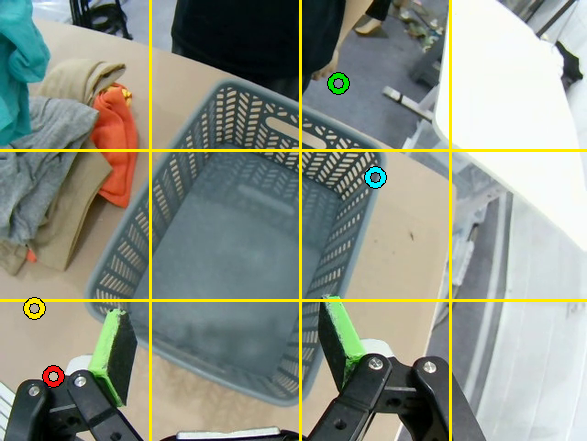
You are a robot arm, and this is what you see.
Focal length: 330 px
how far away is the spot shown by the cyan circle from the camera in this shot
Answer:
0.369 meters
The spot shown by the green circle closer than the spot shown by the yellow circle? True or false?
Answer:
false
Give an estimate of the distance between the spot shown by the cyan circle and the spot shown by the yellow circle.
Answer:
0.502 meters
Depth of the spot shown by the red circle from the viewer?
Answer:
0.355 meters
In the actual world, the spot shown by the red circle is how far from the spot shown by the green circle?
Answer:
1.818 meters
